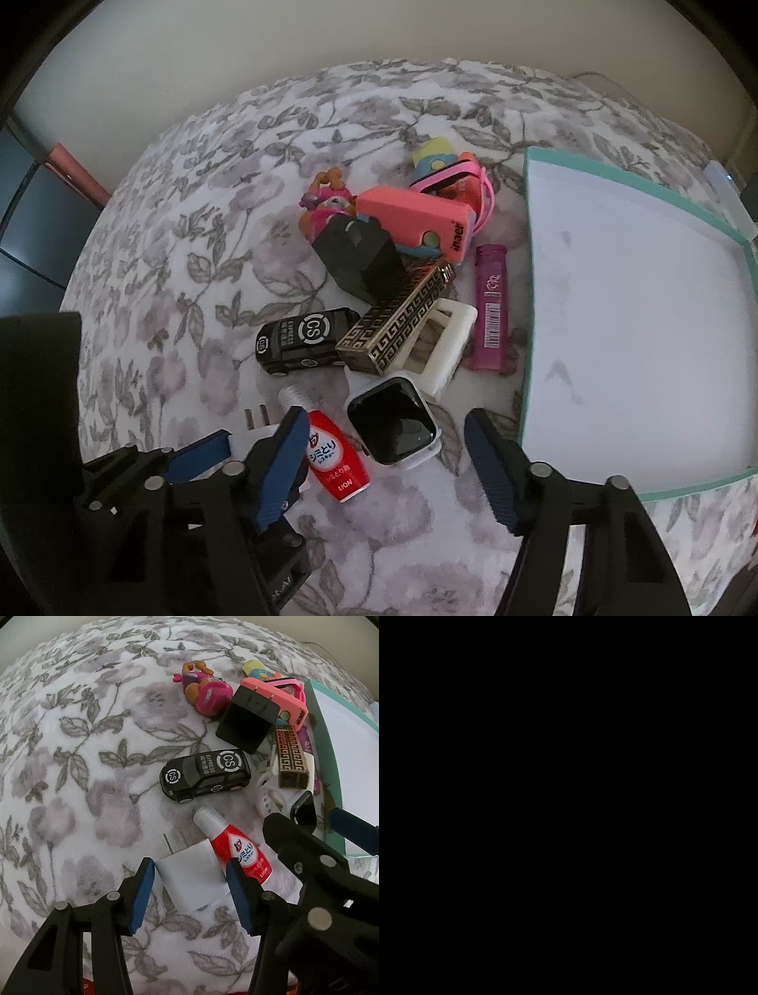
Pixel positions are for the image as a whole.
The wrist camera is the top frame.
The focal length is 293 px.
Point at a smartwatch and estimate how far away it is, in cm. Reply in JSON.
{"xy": [394, 422], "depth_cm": 12.4}
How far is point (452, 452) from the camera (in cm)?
15.4
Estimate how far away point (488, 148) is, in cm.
21.2
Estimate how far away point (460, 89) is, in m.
0.25
